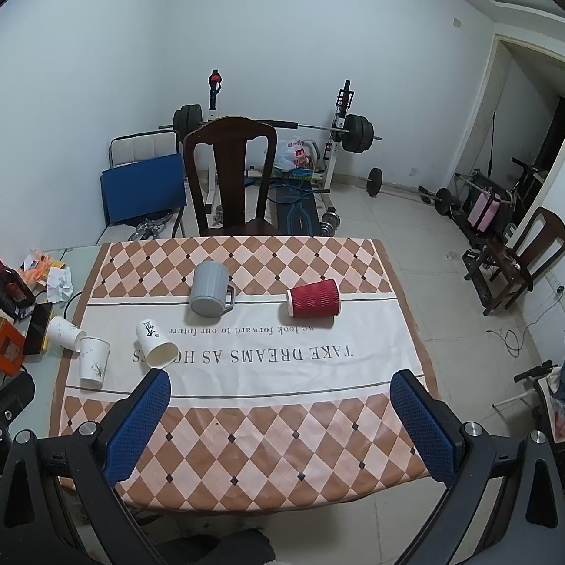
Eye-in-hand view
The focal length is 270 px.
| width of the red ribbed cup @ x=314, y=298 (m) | 0.076 |
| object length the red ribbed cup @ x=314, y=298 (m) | 0.114 |
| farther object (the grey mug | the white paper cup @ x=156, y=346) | grey mug |
